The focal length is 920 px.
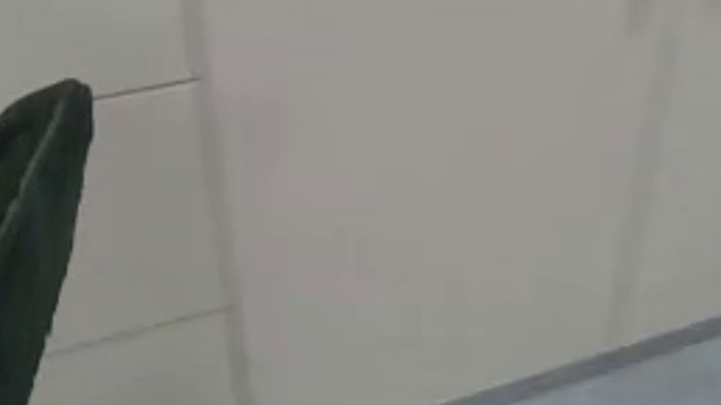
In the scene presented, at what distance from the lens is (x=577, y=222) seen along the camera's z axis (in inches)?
34.96

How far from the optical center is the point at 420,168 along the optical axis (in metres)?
0.77

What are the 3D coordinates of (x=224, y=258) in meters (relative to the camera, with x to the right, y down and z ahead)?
(-0.109, 0.045, 0.744)

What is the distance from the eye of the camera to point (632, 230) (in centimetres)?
93.0

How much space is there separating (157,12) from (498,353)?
1.787ft

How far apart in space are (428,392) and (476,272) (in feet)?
0.52

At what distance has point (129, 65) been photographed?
2.001 feet

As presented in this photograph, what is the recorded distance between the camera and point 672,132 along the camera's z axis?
86.4 cm

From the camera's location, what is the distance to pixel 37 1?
0.56 metres

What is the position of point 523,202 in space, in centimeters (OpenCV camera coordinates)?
(15.0, 0.0, 84.0)

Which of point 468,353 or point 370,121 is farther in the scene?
point 468,353

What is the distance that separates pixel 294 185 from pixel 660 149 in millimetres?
373

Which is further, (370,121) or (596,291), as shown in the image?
(596,291)

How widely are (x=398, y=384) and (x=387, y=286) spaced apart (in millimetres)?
143

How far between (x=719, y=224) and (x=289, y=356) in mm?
483

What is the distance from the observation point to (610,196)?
0.89 m

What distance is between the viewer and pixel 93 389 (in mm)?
775

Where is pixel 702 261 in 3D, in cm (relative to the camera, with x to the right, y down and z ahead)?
(37.8, 6.5, 101.1)

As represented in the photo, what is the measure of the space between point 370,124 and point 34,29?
262 millimetres

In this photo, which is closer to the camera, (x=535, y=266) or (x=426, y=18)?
(x=426, y=18)

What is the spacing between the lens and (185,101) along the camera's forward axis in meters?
0.64
